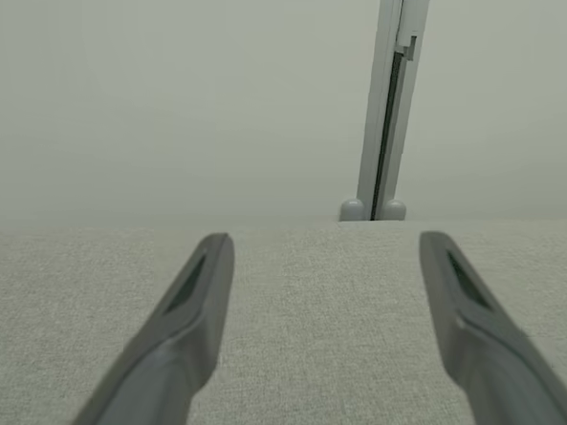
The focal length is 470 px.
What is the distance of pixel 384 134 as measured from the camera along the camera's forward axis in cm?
74.7

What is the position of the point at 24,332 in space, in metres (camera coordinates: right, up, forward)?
(-0.151, -0.071, 0.291)

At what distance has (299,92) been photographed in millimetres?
690

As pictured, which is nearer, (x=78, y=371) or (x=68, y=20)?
(x=78, y=371)

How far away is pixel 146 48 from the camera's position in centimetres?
64.7

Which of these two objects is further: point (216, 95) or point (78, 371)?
point (216, 95)

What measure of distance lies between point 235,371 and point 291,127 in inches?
19.88

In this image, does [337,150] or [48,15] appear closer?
[48,15]

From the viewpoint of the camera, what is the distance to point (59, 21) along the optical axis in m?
0.625

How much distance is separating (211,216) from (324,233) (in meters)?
0.381

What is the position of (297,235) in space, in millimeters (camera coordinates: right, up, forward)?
(13, -21, 419)

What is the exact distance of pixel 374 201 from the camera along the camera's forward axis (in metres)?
0.809

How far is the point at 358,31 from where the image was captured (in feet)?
2.144

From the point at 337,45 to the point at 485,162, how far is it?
323mm

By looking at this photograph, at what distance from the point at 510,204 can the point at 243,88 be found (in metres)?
0.507

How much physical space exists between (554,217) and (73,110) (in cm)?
81.8

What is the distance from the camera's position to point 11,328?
29.5 centimetres

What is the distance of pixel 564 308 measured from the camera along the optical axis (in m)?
0.306

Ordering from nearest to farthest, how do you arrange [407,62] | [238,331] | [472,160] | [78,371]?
[78,371], [238,331], [407,62], [472,160]

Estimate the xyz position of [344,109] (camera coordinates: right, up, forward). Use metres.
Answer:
(0.093, 0.156, 0.706)

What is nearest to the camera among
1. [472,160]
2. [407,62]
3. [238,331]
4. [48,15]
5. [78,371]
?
[78,371]

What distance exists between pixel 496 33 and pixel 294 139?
1.117ft

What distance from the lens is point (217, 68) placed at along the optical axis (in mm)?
665
